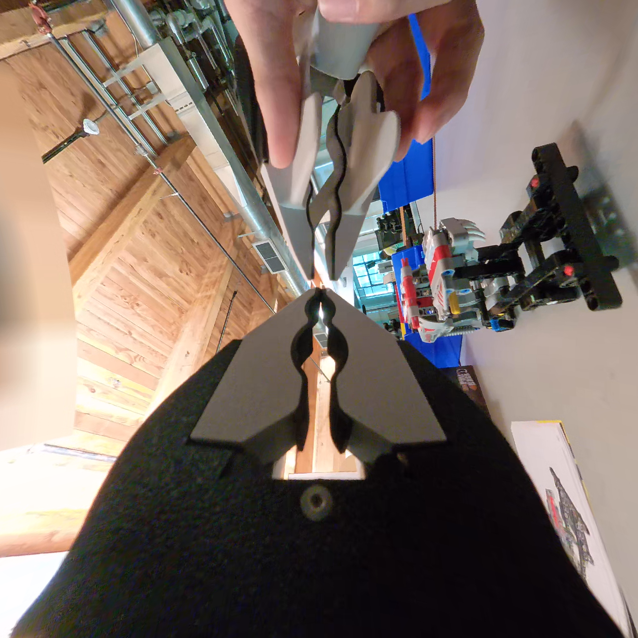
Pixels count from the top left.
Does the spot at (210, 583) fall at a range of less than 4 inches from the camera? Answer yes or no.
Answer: Yes
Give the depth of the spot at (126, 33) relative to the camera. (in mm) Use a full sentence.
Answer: The camera sees the spot at (126, 33) at a depth of 2841 millimetres.
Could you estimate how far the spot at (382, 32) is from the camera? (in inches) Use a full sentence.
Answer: In this image, the depth of the spot at (382, 32) is roughly 5 inches.
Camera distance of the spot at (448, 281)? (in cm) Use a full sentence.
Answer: The spot at (448, 281) is at a depth of 15 centimetres.
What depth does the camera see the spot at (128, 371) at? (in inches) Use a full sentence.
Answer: Relative to the camera, the spot at (128, 371) sits at a depth of 104 inches.
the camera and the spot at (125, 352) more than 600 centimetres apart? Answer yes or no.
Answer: No
